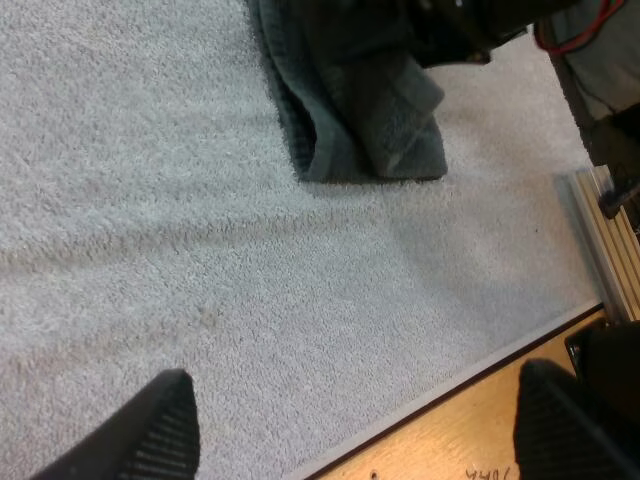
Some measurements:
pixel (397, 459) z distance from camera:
36.8 centimetres
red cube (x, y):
Can't see any red cube
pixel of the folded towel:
(360, 130)
